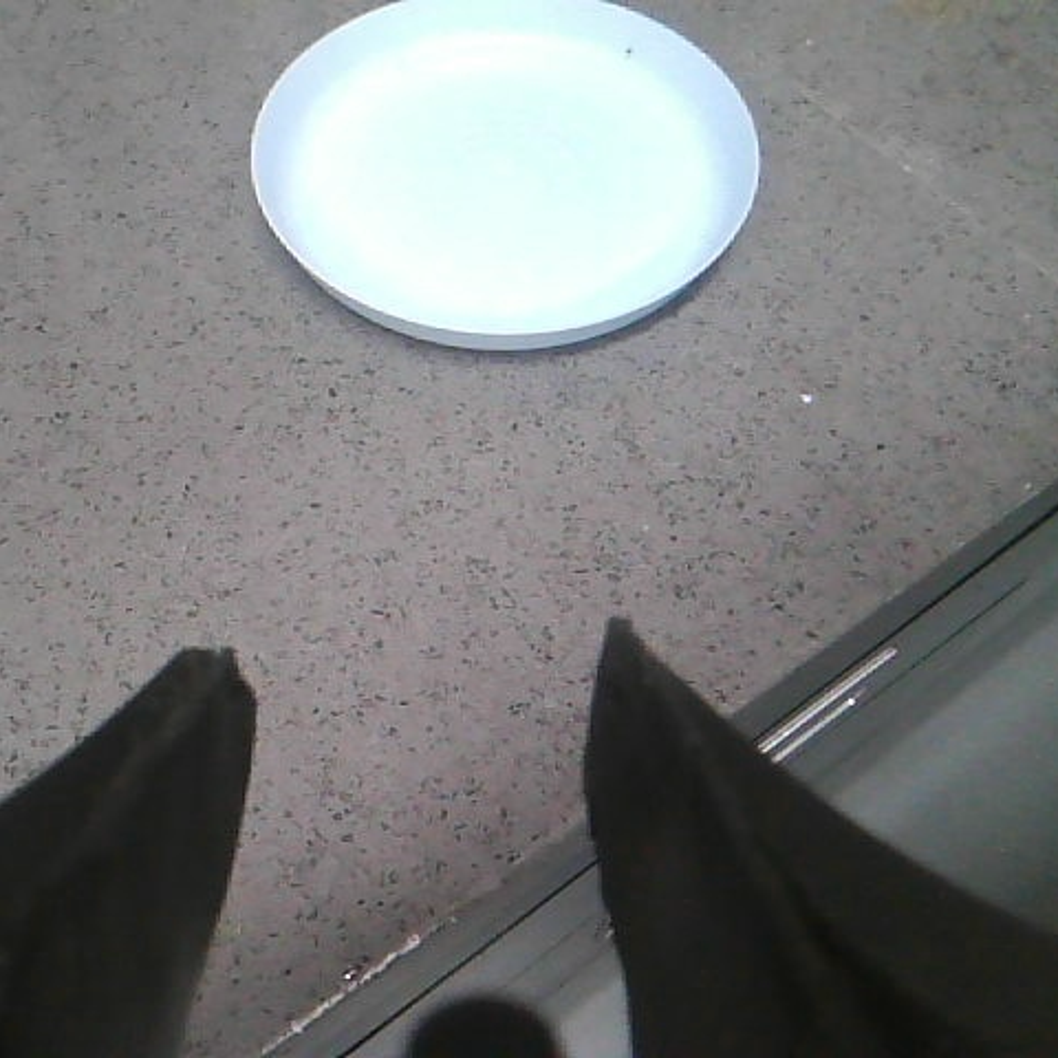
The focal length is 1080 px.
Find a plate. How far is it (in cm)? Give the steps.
Location: (499, 175)
Edge pixels: (252, 175), (757, 175)
Apparent size = 757 − 252 = 505 px
Actual size ≈ 18.1 cm
Depth = focal length × actual size / apparent size = 1080 × 18.1 / 505 = 38.7 cm
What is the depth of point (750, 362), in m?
0.36
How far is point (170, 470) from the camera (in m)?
0.35
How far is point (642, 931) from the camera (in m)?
0.10
